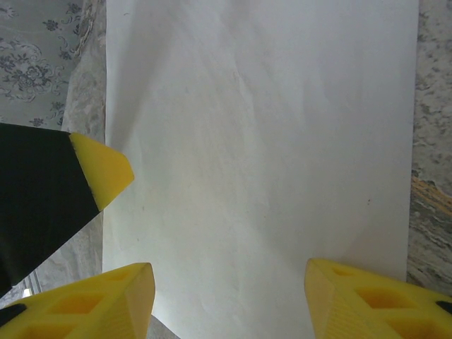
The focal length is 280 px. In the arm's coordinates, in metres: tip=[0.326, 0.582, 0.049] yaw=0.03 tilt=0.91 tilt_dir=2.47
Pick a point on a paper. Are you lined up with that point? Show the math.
Paper: pixel (259, 116)
Spot straight below the gripper: (272, 261)
Offset right in the picture ~ -0.002 m
Offset up in the picture ~ 0.060 m
Picture right, in the arm's axes = (cos(yaw), sin(yaw)) = (cos(0.03), sin(0.03)) = (1.000, 0.030)
Picture up, in the arm's axes = (-sin(yaw), cos(yaw)) = (-0.030, 1.000)
Move = offset right * picture right + offset up * picture up = -0.002 * (1.000, 0.030) + 0.060 * (-0.030, 1.000) = (-0.004, 0.060) m
Goal = tip + move = (0.326, 0.582) + (-0.004, 0.060) = (0.322, 0.642) m
Length of the move = sqrt((-0.004)**2 + 0.060**2) = 0.060 m
Lined up (within 0.02 m)? 0.060 >= 0.02, so no
